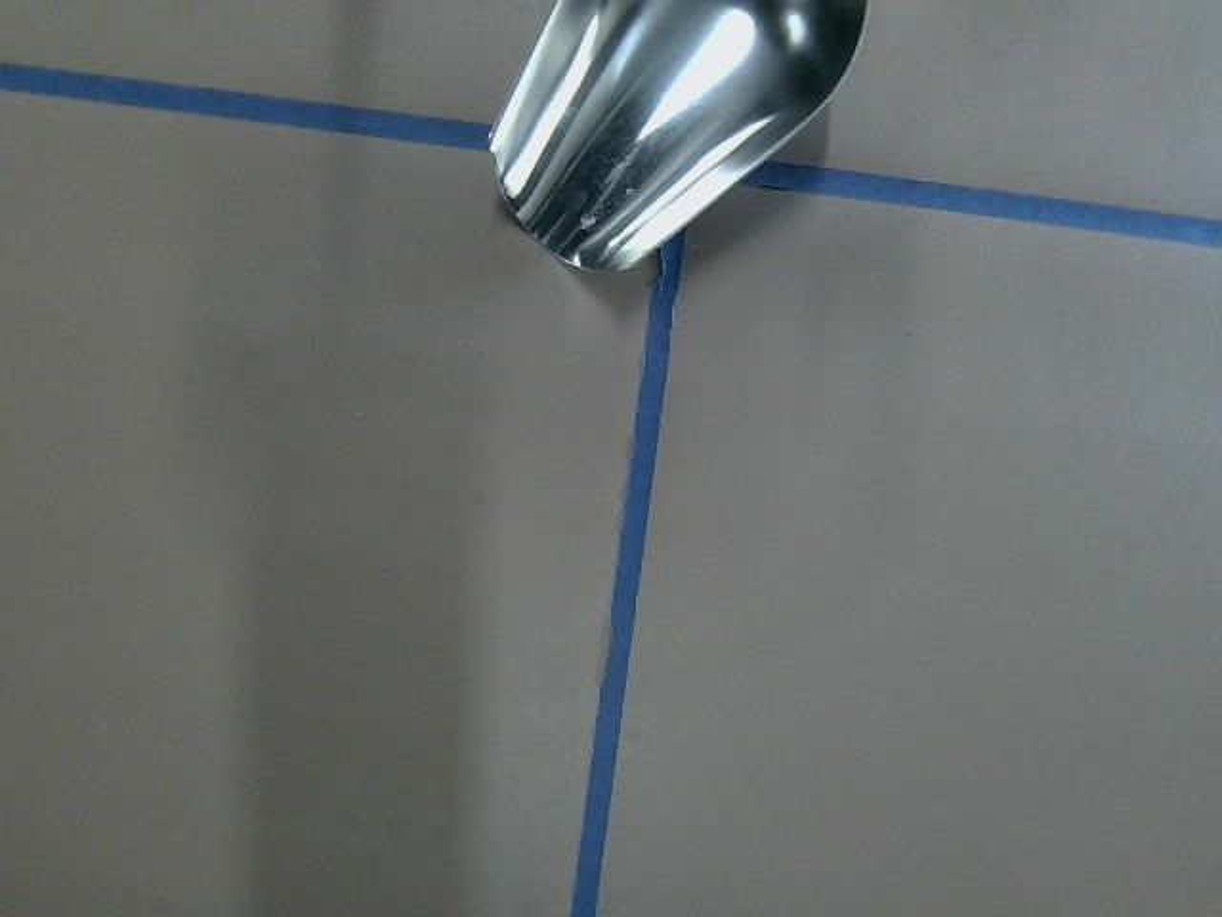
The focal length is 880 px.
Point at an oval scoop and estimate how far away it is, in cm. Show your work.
Pixel: (646, 104)
Edge pixels: (493, 134), (791, 134)
Size in pixels = 791 − 493 = 298 px
Physical size ≈ 10.7 cm
Depth = focal length × physical size / size in pixels = 880 × 10.7 / 298 = 31.6 cm
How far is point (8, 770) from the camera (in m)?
0.351
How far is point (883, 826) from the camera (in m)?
0.357
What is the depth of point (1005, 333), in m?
0.341
